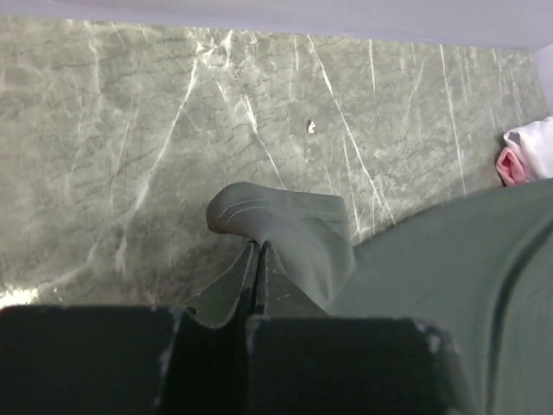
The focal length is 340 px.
range to the surface at (299, 354):
3.1 centimeters
d_depth(the surface at (106, 212), the surface at (70, 338)):
17.3 centimeters
measured distance the surface at (335, 262) to the surface at (389, 72):
23.7 centimeters
